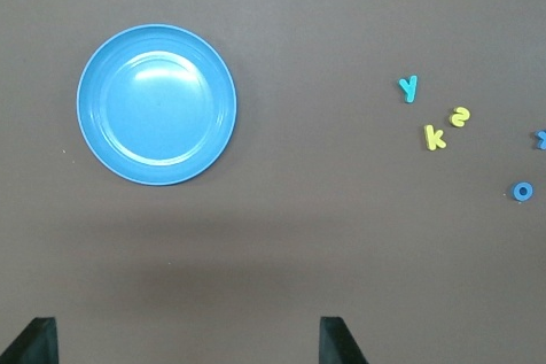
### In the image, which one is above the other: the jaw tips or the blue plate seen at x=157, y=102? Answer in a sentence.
In the image, the blue plate seen at x=157, y=102 is above the jaw tips.

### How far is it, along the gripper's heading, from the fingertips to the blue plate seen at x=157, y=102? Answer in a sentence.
The along-axis distance from the fingertips to the blue plate seen at x=157, y=102 works out to 16.2 in.

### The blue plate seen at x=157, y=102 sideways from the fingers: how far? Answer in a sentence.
The lateral move that lines the hand up with the blue plate seen at x=157, y=102 is 2.6 in left.

